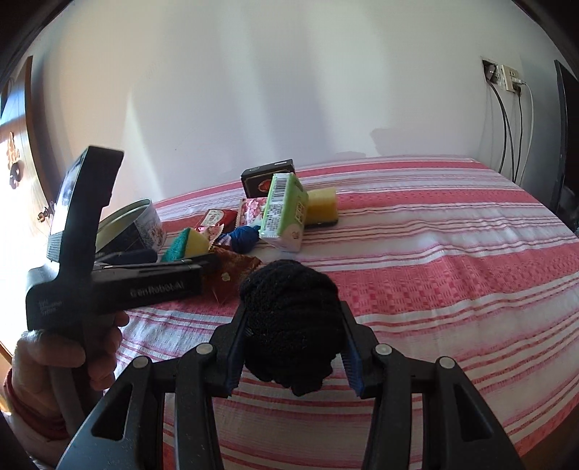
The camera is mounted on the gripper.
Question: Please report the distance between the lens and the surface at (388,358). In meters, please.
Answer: 0.067

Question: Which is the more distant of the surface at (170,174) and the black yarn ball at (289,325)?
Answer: surface at (170,174)

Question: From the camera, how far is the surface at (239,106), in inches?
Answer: 18.4

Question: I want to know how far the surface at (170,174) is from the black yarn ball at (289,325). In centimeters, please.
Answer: 67.4

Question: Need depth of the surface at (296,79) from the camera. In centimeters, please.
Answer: 41.7

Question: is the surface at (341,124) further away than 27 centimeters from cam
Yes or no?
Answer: Yes.

